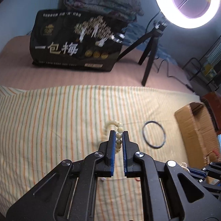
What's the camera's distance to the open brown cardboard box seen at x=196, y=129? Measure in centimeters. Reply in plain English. It's about 19.4 centimetres away.
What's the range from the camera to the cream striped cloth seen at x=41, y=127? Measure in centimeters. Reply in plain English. Approximately 15.7 centimetres.
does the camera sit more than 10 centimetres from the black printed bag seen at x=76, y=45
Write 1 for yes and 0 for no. 1
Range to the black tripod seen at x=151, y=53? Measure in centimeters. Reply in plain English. 24.7 centimetres, roughly.
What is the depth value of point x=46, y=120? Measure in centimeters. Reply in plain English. Roughly 16.6 centimetres from the viewpoint.
